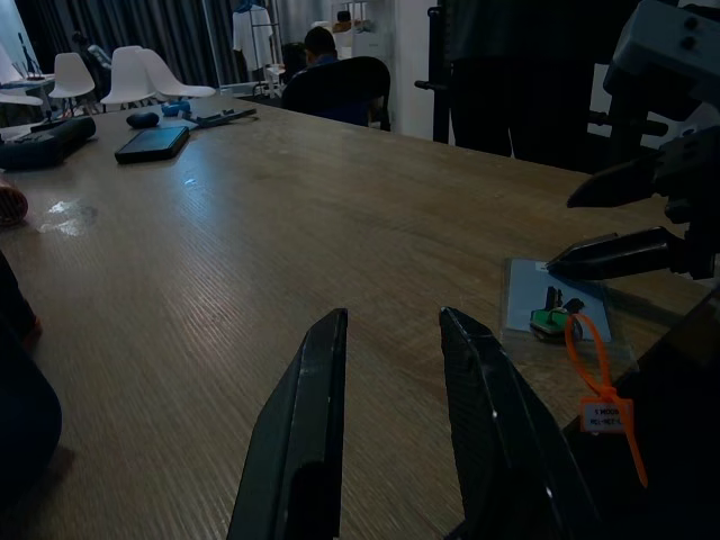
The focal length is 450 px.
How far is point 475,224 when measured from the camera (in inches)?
15.54

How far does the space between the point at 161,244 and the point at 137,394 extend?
18.7 centimetres

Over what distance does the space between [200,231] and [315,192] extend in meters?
0.132

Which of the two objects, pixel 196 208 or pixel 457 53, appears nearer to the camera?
pixel 196 208

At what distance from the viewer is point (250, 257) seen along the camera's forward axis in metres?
0.358

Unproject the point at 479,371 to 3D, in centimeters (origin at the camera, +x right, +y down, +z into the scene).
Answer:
(2.1, 1.8, 8.2)

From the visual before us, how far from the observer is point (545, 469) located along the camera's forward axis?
6.5 centimetres

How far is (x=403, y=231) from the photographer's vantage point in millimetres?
389

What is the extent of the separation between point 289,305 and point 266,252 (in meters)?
0.084

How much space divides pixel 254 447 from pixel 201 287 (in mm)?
264

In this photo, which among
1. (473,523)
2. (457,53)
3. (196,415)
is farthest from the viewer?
(457,53)

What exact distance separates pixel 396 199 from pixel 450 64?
796 mm

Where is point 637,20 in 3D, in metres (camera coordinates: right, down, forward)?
(0.127, -0.114, 0.209)

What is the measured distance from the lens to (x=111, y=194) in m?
0.516

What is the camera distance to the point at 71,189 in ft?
1.778

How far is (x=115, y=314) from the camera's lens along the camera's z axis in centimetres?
29.3

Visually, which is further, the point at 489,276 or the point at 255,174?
the point at 255,174

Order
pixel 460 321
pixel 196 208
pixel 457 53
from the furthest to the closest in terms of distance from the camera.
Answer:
1. pixel 457 53
2. pixel 196 208
3. pixel 460 321

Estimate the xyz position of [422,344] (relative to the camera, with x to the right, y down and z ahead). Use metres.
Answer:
(0.034, 0.042, 0.254)

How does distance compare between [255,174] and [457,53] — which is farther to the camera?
[457,53]

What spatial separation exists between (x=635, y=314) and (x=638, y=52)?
5.67 inches

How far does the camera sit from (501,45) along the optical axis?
970 millimetres

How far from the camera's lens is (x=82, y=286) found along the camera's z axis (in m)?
0.327
